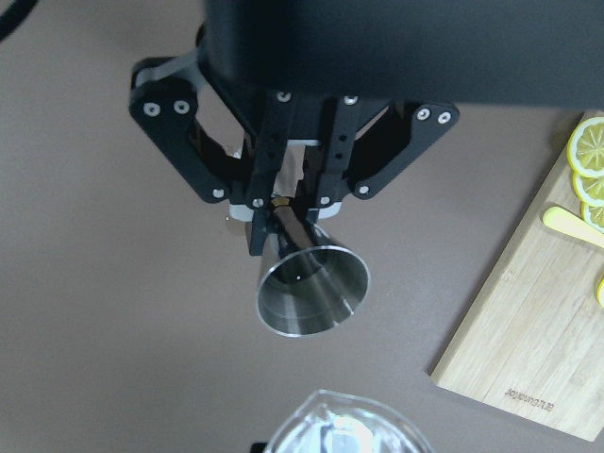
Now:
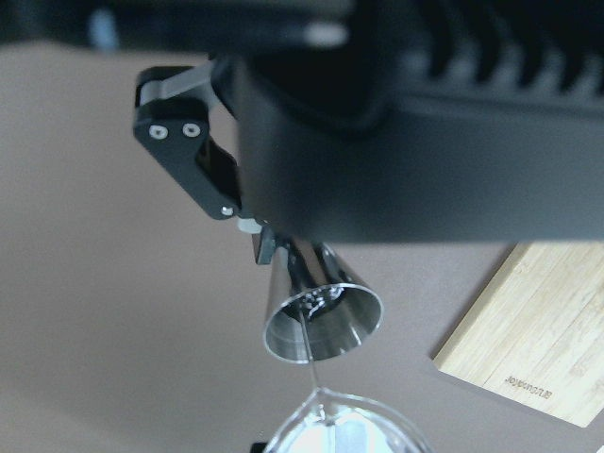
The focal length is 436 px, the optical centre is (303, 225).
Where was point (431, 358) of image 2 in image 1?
[428, 373]
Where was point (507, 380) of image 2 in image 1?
[507, 393]
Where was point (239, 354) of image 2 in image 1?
[234, 378]
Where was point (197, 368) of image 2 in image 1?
[192, 395]
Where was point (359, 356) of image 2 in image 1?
[355, 373]
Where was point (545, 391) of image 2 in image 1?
[547, 403]
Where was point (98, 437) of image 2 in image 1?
out of view
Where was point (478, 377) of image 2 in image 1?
[477, 392]
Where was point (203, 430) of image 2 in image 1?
out of view
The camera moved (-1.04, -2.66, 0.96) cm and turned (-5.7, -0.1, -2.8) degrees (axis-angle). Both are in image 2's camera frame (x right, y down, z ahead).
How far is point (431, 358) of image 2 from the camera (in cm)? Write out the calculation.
Same point in image 1: (428, 373)
Lens distortion: small
Without the rotation = (428, 373) rotated by (5.7, 0.1, 2.8) degrees = (419, 332)
Disparity in y = 332 - 358 = -26 px
Pixels from centre = 332 - 225 = 107 px
Depth = (focal length × move down - pixels from centre × move ahead) / disparity = (436 × (-2.66) - 107 × 0.96) / (-26) = (-1159.76 - 102.72) / (-26) = -1262.48 / (-26) = 48.6 cm
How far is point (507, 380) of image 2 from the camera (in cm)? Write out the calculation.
Same point in image 1: (507, 393)
Lens distortion: small
Without the rotation = (507, 393) rotated by (5.7, 0.1, 2.8) degrees = (494, 354)
Disparity in y = 354 - 380 = -26 px
Pixels from centre = 354 - 225 = 129 px
Depth = (focal length × move down - pixels from centre × move ahead) / disparity = (436 × (-2.66) - 129 × 0.96) / (-26) = (-1159.76 - 123.84) / (-26) = -1283.6 / (-26) = 49.4 cm
